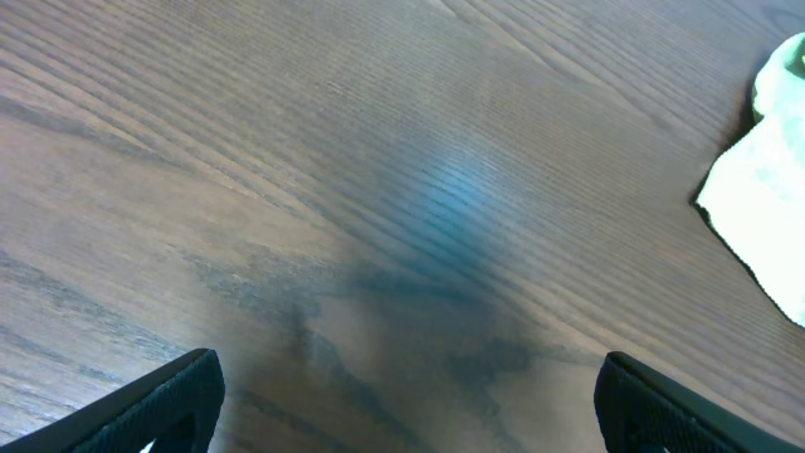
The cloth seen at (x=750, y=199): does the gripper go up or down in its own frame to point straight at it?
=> down
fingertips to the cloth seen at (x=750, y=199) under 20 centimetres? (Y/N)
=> N
